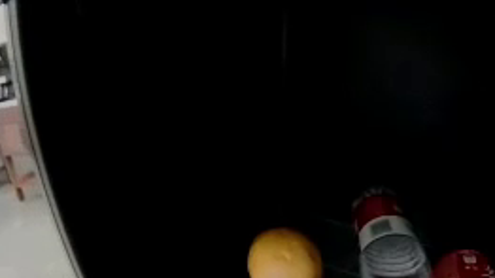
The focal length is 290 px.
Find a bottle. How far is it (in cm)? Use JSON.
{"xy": [393, 267], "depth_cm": 25.4}
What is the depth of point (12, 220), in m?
1.776
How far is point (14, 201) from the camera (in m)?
2.007
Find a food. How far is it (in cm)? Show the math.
Pixel: (286, 263)
Edge pixels: (248, 269), (322, 269)
Apparent size = 322 - 248 = 74 px
Physical size ≈ 6.5 cm
Distance = focal length · physical size / apparent size = 290 · 6.5 / 74 = 25.5 cm
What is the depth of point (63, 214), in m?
0.190
